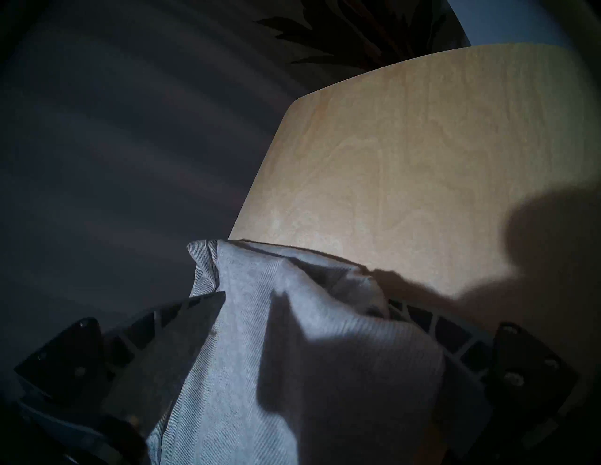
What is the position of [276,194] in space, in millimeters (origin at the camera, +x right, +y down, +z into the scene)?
(-21, -37, 227)

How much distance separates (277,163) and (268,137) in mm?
598

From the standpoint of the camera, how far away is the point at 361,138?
16.2 centimetres

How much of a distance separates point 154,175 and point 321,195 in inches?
25.07

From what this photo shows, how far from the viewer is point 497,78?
96 mm

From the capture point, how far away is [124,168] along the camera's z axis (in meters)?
0.576

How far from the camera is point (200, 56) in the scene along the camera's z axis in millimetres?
601

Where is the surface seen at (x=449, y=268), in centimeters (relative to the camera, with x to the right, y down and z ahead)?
(6.6, 1.6, 9.4)

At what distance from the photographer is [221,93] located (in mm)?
663

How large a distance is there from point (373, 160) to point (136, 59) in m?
0.751

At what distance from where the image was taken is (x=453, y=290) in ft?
0.293

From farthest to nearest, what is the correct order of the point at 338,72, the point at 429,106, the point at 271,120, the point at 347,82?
the point at 338,72 > the point at 271,120 > the point at 347,82 > the point at 429,106

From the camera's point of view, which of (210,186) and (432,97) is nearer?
(432,97)

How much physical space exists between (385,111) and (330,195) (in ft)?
0.232

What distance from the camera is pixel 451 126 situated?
4.43 inches

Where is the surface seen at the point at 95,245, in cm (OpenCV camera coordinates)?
(-58.0, 4.0, 58.0)

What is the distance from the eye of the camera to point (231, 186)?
0.753 m

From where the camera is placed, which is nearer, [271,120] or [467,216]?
[467,216]

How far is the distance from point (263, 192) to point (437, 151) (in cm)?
17.4

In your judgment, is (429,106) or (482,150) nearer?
(482,150)

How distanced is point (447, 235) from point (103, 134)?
0.772 meters

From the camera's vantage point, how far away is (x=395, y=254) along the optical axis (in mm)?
115

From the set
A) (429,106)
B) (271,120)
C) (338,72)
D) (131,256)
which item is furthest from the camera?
(338,72)
